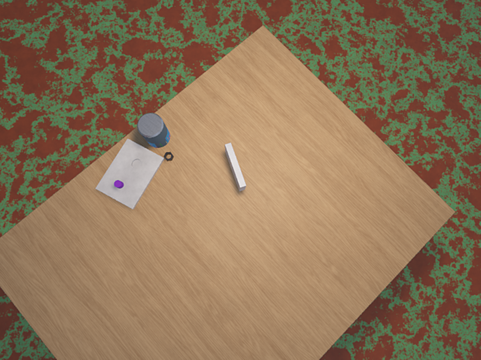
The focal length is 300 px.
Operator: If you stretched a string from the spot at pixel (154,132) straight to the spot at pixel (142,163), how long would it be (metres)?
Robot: 0.131 meters
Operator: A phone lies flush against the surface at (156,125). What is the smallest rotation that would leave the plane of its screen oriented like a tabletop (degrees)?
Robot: 0 deg
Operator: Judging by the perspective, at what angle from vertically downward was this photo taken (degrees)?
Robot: 11 deg
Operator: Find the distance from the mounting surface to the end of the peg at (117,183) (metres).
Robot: 0.022 meters
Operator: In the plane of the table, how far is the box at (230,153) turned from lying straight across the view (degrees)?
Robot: 71 deg
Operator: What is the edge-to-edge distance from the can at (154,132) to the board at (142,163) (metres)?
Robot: 0.015 meters
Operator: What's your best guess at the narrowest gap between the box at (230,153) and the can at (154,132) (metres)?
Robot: 0.178 meters
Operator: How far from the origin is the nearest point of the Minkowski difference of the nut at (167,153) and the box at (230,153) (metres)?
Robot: 0.161 meters
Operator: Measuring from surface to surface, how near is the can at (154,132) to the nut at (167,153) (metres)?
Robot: 0.023 meters
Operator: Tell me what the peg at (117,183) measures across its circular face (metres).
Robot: 0.022 meters
